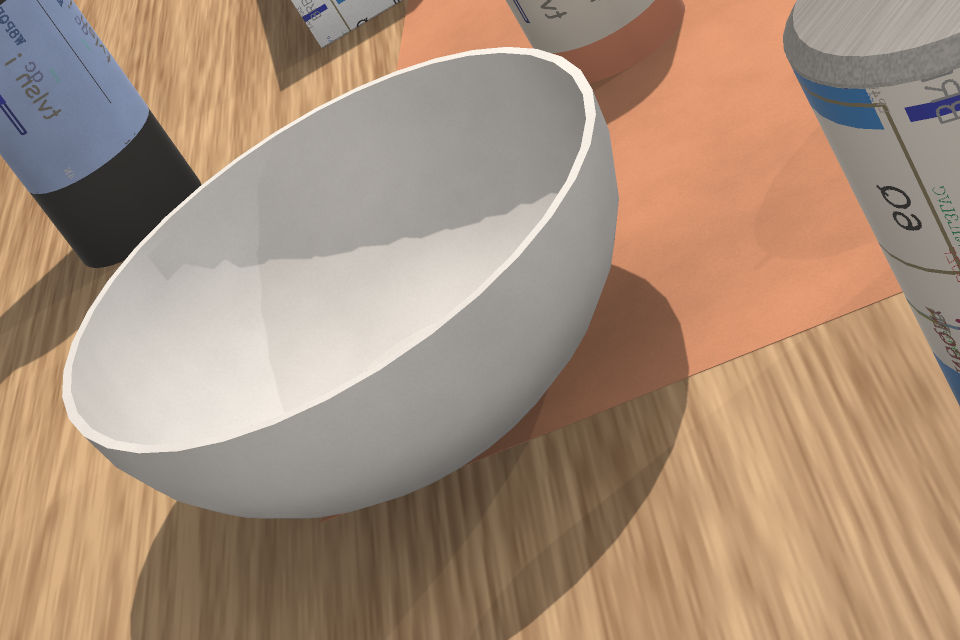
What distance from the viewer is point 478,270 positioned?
613mm

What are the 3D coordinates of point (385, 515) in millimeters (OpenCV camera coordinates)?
(-27, 56, 548)

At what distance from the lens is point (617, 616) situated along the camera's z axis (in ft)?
1.525

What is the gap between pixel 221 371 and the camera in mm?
611

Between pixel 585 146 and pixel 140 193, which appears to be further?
pixel 140 193

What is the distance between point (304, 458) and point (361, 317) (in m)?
0.142

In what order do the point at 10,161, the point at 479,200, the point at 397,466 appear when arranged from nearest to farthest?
1. the point at 397,466
2. the point at 479,200
3. the point at 10,161

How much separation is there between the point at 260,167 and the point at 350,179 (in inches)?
1.17

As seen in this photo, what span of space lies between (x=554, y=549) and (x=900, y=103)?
0.549 ft

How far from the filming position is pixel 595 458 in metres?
0.519

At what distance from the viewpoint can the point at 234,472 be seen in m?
0.495

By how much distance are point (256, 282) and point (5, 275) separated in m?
0.252

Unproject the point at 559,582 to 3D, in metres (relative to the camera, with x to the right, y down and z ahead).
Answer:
(0.020, 0.066, 0.486)

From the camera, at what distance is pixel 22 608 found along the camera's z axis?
2.002 feet

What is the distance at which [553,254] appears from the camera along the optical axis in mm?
493

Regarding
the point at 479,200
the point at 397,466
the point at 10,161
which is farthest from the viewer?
the point at 10,161

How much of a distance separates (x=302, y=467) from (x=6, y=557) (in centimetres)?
19.3

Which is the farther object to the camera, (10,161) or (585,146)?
(10,161)

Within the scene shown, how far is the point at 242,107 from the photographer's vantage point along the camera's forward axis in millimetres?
855

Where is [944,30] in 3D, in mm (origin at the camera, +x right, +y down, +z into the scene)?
(91, -57, 376)

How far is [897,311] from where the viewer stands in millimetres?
503

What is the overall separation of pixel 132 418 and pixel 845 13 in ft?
0.879
